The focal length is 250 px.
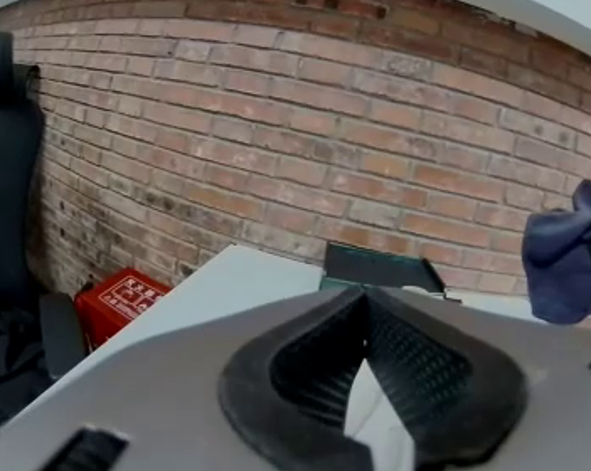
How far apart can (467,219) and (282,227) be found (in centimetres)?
44.8

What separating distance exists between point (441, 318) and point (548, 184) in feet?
2.204

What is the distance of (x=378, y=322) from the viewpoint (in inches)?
4.02

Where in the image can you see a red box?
[123,298]

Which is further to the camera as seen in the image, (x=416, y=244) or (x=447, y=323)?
(x=416, y=244)

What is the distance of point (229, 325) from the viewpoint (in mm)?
88

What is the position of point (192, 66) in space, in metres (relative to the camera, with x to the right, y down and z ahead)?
(-0.293, -0.414, 0.570)

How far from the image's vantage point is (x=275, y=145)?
0.576 m

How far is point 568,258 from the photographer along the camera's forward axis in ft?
0.582

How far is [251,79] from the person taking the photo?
53.9 centimetres

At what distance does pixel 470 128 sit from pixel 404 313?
0.556 metres

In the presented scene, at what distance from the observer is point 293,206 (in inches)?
24.12

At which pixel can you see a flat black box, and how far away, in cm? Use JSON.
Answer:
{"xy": [379, 266], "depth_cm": 53.1}

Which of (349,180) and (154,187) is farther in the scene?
(154,187)

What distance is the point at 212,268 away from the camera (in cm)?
57.1

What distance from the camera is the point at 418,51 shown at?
41.0 centimetres

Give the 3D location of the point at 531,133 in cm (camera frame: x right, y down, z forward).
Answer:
(54.7, -21.0, 39.6)

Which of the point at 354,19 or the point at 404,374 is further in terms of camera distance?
the point at 354,19

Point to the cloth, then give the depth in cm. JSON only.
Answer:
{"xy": [581, 244], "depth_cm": 16.4}

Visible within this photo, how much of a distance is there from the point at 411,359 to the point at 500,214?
1.984 feet
